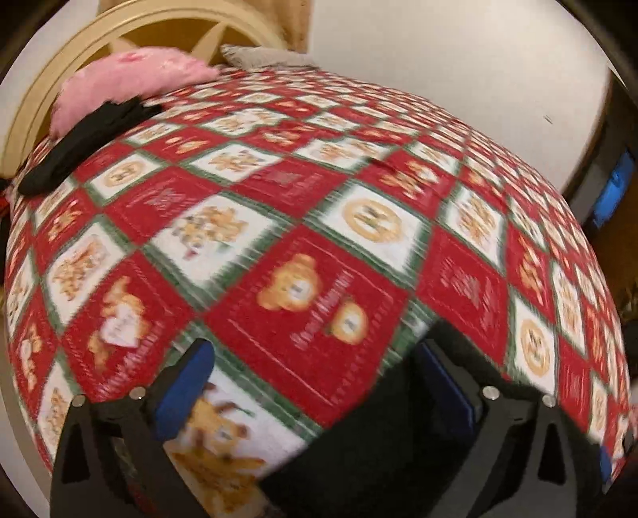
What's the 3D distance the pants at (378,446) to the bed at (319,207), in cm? 17.4cm
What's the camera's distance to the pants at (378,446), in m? 0.092m
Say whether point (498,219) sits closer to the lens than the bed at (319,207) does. no
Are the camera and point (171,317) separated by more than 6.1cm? yes
